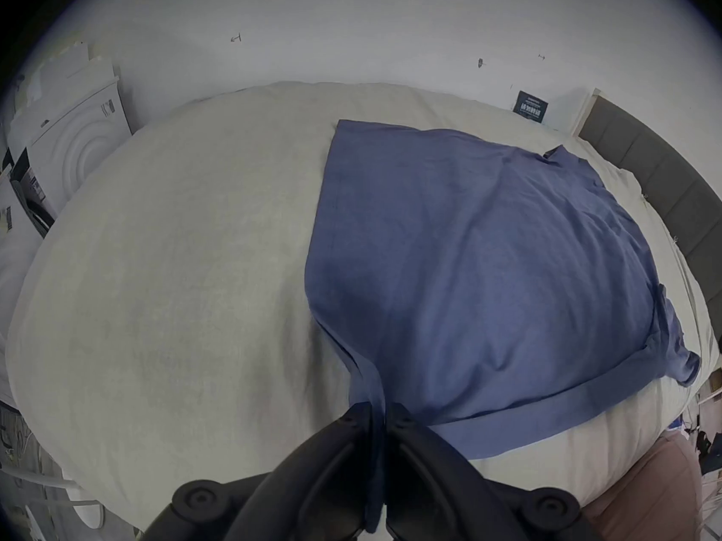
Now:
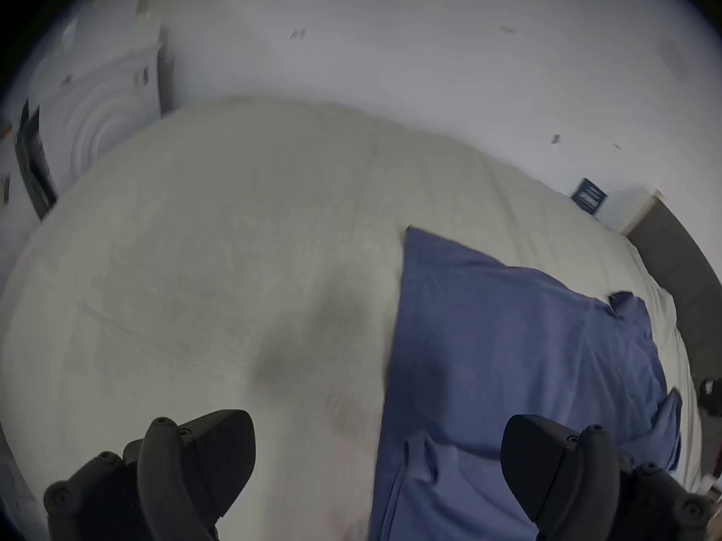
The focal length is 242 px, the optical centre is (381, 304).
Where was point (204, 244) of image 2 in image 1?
[201, 159]
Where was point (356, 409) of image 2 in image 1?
[306, 192]
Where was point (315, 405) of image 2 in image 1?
[279, 195]
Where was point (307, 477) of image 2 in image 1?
[272, 230]
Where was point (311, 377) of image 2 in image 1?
[276, 184]
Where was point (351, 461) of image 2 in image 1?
[303, 216]
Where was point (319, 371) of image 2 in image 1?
[281, 181]
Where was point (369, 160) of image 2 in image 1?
[310, 101]
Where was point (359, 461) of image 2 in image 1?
[309, 215]
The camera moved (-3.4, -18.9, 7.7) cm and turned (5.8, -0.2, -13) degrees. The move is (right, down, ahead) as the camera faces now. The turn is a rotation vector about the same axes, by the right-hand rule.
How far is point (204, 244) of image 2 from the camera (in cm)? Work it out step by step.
Match in image 1: (201, 159)
Lens distortion: too large to triangulate
Depth ≈ 20.8 cm
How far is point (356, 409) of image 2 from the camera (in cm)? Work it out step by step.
Match in image 1: (306, 192)
Lens distortion: too large to triangulate
Depth ≈ 16.8 cm
